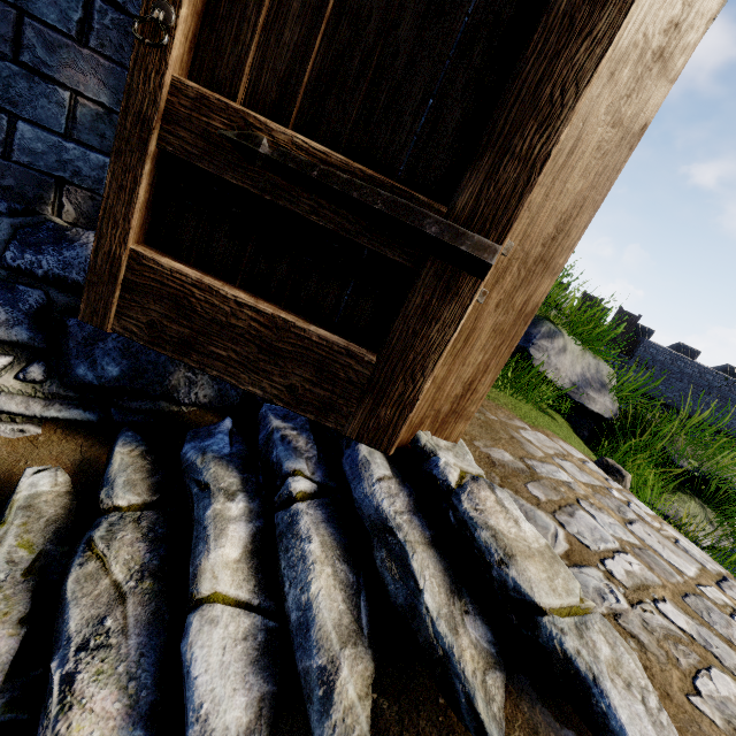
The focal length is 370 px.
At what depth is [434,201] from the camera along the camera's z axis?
1.23 metres

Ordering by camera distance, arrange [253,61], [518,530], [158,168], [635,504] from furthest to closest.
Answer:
1. [635,504]
2. [518,530]
3. [158,168]
4. [253,61]

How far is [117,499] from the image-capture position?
1460 mm

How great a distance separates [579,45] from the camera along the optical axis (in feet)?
3.50

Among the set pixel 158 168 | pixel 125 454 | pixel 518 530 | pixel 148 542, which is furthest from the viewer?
pixel 125 454

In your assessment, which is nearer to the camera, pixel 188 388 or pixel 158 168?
pixel 158 168

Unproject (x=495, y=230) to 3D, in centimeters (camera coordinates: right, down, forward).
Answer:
(42, -46, 123)

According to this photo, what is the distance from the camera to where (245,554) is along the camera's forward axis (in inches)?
53.8

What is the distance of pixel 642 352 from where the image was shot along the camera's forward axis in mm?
19875

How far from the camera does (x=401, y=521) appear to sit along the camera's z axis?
1.42 metres

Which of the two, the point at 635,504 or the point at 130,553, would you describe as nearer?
the point at 130,553

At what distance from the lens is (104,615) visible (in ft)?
3.74

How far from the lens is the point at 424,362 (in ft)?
4.51

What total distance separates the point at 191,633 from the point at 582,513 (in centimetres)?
186

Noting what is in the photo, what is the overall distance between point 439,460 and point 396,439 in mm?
329

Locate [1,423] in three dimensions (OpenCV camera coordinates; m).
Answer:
(-1.57, 0.24, 1.58)

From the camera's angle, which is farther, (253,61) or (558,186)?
(558,186)

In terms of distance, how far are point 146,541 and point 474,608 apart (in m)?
1.21

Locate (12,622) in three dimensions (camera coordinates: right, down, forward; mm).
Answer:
(-1068, 765, 1104)

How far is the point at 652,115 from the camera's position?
4.86 ft

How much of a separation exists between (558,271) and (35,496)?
7.76 feet

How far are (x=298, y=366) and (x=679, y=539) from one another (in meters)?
2.59

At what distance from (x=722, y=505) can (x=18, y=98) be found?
7.72 m
